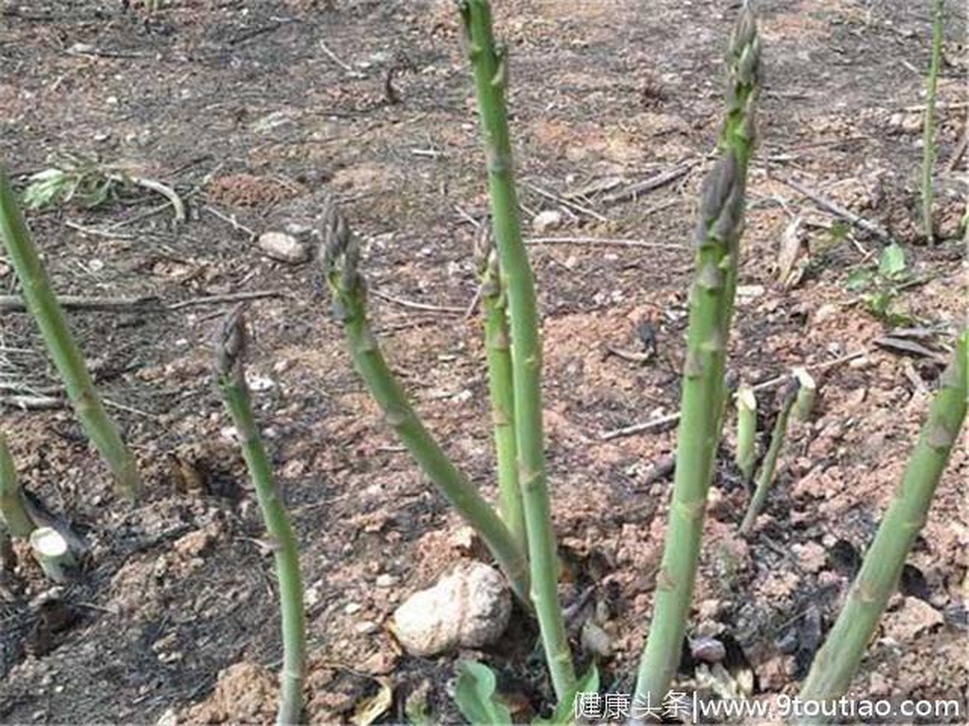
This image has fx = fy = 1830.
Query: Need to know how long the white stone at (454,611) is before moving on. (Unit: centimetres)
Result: 6.5 cm.
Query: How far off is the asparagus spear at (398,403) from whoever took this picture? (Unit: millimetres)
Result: 825 mm.
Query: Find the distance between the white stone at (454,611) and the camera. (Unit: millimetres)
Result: 976 mm.
